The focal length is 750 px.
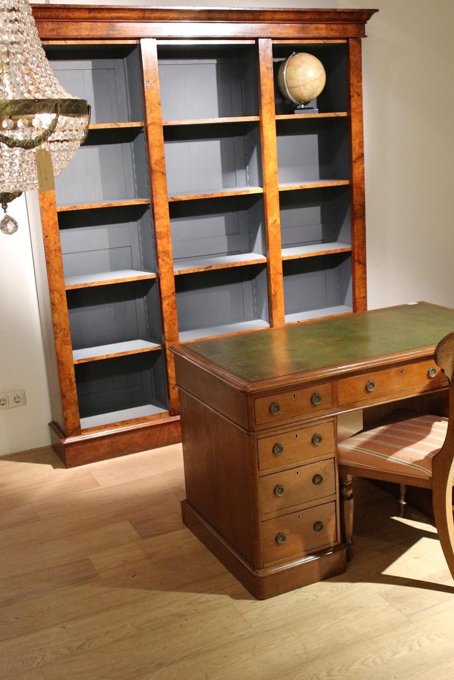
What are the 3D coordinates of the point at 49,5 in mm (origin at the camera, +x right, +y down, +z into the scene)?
(-866, -1630, 3638)

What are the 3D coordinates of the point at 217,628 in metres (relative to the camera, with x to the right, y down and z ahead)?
(-0.03, 1.00, 2.63)

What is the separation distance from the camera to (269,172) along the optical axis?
172 inches

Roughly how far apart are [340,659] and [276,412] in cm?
82

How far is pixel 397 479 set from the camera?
272 centimetres

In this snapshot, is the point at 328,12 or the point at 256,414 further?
the point at 328,12

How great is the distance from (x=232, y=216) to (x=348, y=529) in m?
2.32

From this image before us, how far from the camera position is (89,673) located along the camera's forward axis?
8.07 feet

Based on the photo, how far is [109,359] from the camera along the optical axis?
449 cm

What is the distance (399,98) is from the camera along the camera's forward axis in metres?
5.05

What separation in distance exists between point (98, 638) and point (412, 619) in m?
1.09

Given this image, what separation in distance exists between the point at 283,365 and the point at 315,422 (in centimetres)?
24

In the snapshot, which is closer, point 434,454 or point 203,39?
point 434,454

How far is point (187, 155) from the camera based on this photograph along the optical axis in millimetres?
4477

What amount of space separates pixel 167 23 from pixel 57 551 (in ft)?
8.86

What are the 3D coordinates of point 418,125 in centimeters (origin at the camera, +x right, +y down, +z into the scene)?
(133, -149, 518)

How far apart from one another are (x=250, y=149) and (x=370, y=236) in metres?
1.12

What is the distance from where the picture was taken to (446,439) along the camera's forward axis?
8.39 ft

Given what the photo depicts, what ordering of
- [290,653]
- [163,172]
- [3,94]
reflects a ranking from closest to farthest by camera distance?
[3,94]
[290,653]
[163,172]

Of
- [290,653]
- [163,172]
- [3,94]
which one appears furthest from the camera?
[163,172]

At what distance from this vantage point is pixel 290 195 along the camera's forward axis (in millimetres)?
4845

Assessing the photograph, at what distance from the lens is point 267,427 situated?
2.63 metres

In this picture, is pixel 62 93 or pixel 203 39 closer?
pixel 62 93
